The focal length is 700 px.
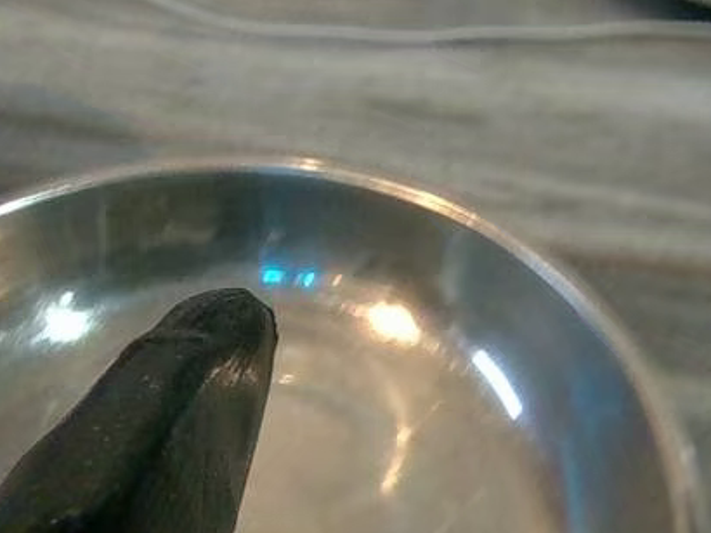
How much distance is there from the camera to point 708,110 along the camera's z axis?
26.2 centimetres

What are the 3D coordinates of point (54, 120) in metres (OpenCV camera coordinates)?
(-0.095, -0.046, 0.235)

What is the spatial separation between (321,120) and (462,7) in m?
0.121

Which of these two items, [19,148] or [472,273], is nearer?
[472,273]

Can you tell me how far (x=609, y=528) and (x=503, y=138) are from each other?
0.148 meters

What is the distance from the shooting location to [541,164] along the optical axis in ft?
0.752

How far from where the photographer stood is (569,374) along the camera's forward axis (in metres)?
0.147

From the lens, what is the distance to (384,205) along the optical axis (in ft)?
0.555

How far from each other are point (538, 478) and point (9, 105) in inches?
7.98

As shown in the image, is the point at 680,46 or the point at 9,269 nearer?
the point at 9,269

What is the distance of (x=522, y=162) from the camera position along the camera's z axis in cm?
22.8

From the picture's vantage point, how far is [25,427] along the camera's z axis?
0.499 ft

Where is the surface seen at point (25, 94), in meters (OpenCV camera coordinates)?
(-0.108, -0.056, 0.246)

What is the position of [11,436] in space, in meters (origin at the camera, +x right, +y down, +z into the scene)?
(-0.070, 0.035, 0.151)

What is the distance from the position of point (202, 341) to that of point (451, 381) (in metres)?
0.087

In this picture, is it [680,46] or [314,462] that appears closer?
[314,462]

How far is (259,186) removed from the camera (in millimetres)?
172

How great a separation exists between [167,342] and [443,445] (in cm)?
8.3

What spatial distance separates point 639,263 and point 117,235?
0.445ft

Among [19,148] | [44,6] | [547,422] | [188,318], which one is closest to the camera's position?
[188,318]

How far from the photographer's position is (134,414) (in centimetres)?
6.8

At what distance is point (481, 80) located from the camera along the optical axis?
270 millimetres

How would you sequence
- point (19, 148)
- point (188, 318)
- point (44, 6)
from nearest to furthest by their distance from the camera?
point (188, 318), point (19, 148), point (44, 6)
